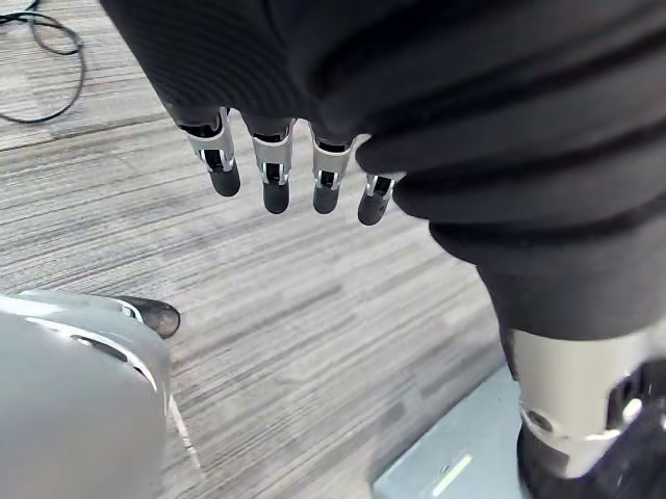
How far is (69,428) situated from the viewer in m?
0.166

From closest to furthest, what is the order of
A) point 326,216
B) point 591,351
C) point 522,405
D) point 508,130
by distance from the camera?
point 508,130 < point 591,351 < point 522,405 < point 326,216

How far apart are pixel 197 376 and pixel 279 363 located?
0.141 metres

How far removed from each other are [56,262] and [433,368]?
73.7 cm

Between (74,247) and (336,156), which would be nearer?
(336,156)

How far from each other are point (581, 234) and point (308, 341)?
1.962ft

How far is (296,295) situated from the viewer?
0.634 metres

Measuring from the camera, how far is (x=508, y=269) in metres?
0.073

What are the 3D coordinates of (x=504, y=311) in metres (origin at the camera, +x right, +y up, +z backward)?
(0.049, -0.015, -0.093)

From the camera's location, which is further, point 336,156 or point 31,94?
point 31,94

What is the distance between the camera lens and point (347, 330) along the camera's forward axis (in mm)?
661

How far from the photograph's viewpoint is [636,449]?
0.163 meters

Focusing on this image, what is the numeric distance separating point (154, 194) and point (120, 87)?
222mm

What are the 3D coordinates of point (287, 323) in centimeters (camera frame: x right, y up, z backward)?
(-10.3, -12.5, -61.6)

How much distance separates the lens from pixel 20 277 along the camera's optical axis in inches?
18.72

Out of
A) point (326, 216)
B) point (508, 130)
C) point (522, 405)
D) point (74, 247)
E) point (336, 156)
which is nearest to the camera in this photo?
point (508, 130)

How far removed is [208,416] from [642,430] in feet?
1.839

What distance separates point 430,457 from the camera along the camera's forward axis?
0.609 metres

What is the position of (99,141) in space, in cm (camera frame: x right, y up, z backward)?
(-42.8, 21.0, -56.0)

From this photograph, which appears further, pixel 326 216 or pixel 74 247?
pixel 326 216

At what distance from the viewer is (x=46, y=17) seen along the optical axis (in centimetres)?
57.3

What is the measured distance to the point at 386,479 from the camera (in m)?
0.625
